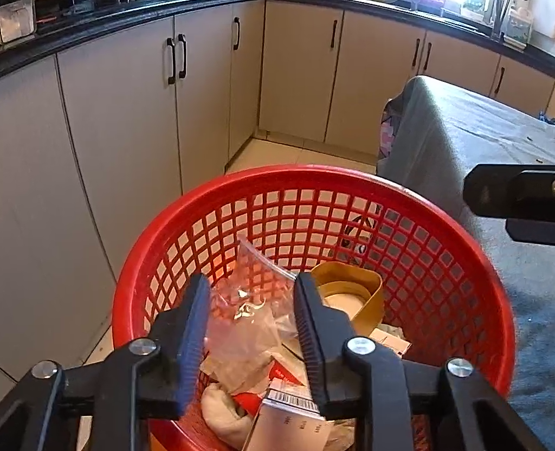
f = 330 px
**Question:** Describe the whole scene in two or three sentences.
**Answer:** A round red container with a perforated rim holds an assortment of items, including clear crumpled plastic and a yellowish-brown ring-shaped object. Dark gripper fingers reach over it from the bottom of the view. Behind it are pale cabinets with dark handles, and a grey-blue cloth drapes down on the right.

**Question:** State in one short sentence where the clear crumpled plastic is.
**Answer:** The clear crumpled plastic is inside the red basket.

**Question:** Need to know the nearer one: the red basket @ (492,296) or the point at (249,417).
**Answer:** The red basket @ (492,296).

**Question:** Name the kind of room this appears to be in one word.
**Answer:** Kitchen

